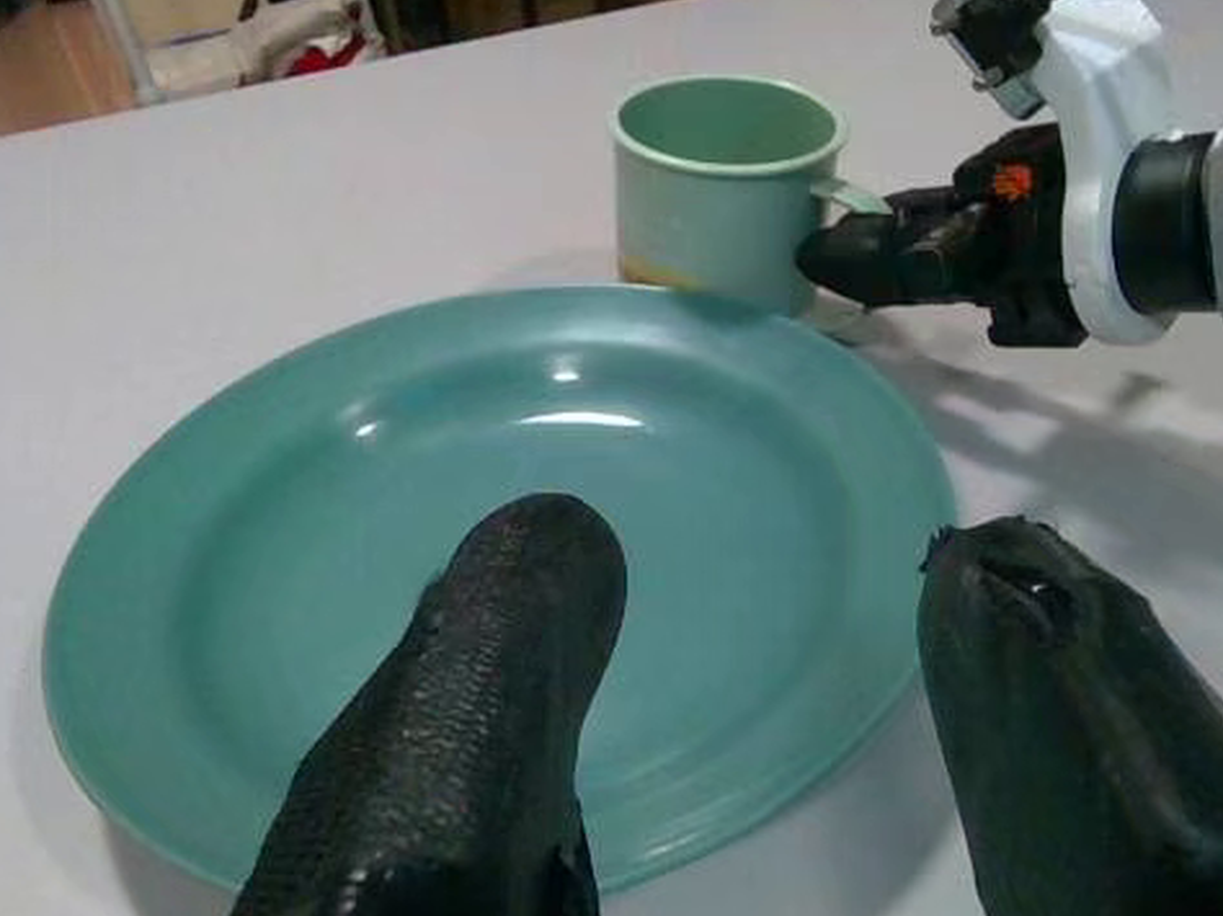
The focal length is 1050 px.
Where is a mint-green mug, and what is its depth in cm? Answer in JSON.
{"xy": [703, 179], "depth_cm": 33.6}
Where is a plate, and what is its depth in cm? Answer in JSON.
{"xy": [256, 563], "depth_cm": 28.9}
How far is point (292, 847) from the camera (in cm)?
6.0
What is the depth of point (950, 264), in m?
0.30
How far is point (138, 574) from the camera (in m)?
0.27
